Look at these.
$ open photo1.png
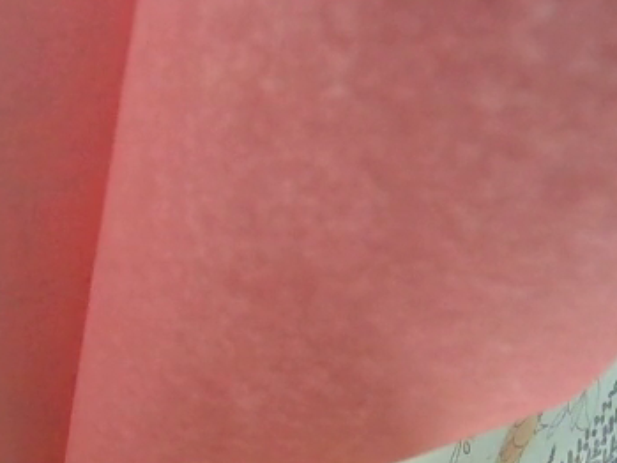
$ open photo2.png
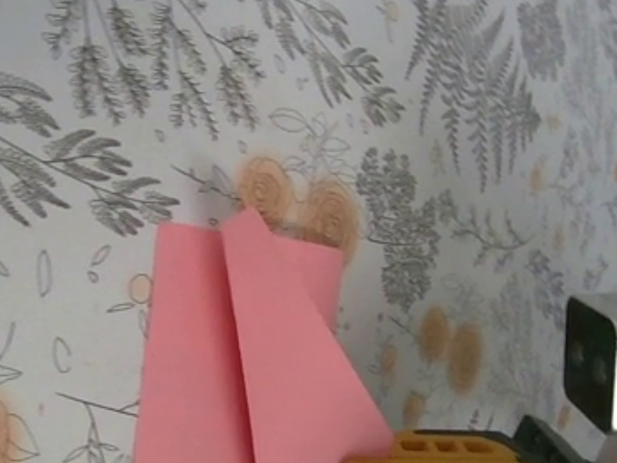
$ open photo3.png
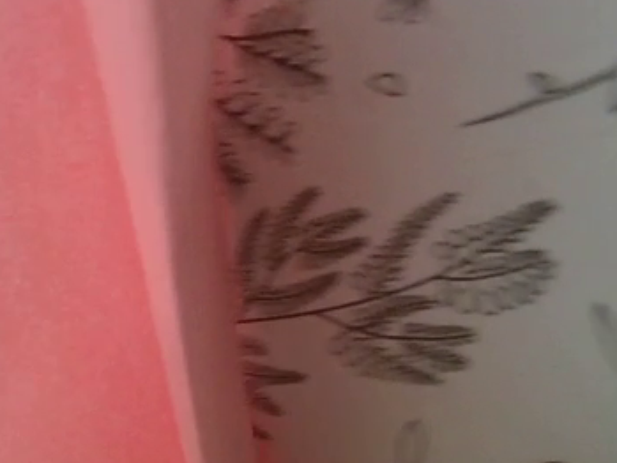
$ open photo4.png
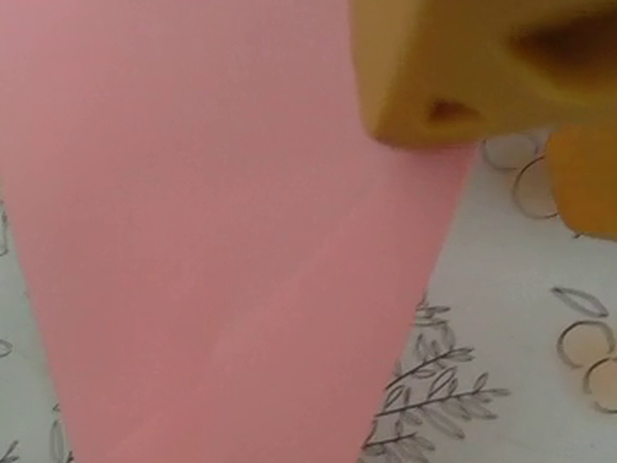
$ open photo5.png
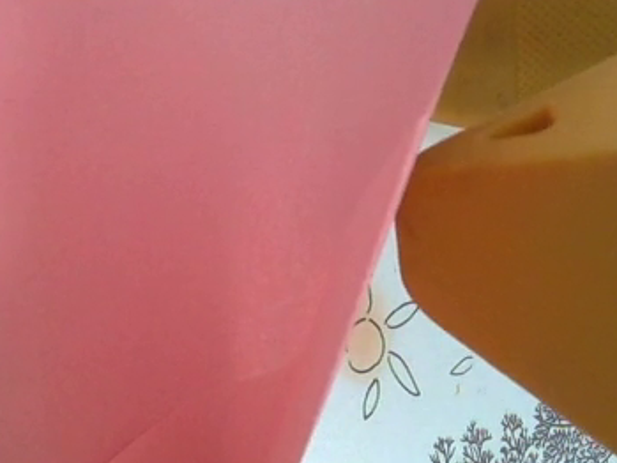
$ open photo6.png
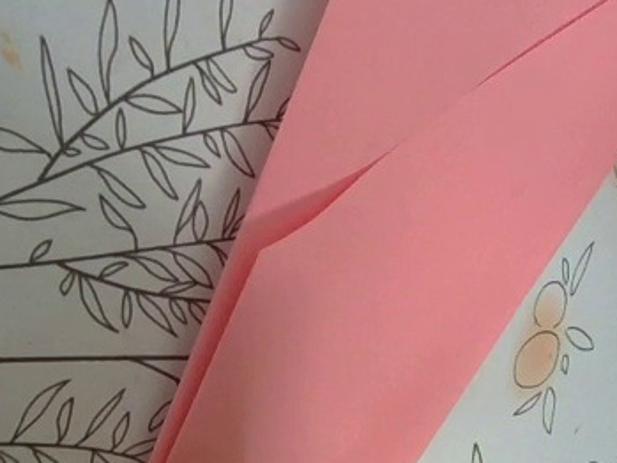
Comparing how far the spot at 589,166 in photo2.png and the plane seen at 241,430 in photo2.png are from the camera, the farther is the spot at 589,166 in photo2.png.
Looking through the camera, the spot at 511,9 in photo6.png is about 4.1 inches away.
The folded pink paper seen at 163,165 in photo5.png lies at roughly 3.3 inches from the camera.
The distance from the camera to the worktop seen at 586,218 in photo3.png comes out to 2.7 inches.
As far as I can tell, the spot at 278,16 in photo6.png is 3.2 inches from the camera.
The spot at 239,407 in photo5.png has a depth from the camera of 3.6 inches.
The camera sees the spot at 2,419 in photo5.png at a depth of 2.9 inches.
